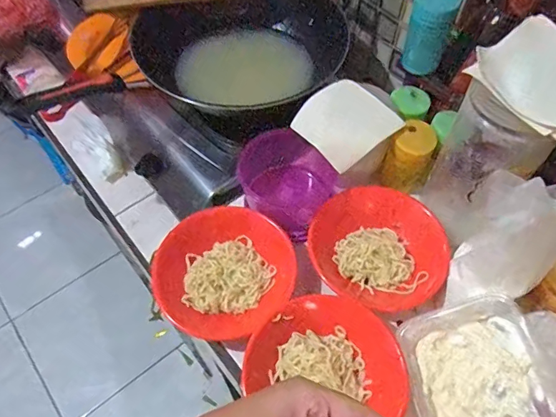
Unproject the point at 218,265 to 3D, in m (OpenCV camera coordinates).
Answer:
(-0.066, 0.063, 0.484)

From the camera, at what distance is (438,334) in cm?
44.4

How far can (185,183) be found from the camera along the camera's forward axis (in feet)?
2.562

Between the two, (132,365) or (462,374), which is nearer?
(462,374)

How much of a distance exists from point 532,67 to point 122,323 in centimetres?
135.1

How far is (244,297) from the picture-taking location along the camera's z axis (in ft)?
1.559

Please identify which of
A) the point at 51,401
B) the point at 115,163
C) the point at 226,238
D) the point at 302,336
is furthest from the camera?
the point at 51,401

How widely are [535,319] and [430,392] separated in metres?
0.122

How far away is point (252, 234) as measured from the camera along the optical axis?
0.511m

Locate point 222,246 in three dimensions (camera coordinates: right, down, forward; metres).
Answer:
(-0.063, 0.043, 0.497)

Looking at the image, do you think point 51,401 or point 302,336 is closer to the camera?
point 302,336

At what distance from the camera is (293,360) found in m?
0.423

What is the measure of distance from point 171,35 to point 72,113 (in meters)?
0.228

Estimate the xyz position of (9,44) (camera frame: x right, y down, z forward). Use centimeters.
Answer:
(-60.6, -37.0, 99.3)

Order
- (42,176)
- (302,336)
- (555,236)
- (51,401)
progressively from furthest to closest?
(42,176) > (51,401) > (302,336) > (555,236)

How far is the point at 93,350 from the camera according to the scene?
54.40 inches

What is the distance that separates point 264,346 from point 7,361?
50.13 inches

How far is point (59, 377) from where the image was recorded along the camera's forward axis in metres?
1.340

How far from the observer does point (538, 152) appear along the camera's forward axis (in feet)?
1.302

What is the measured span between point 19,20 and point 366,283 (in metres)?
0.971

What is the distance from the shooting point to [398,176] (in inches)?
21.07

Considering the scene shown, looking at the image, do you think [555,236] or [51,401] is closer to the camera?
[555,236]

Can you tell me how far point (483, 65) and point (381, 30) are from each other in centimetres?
49.7
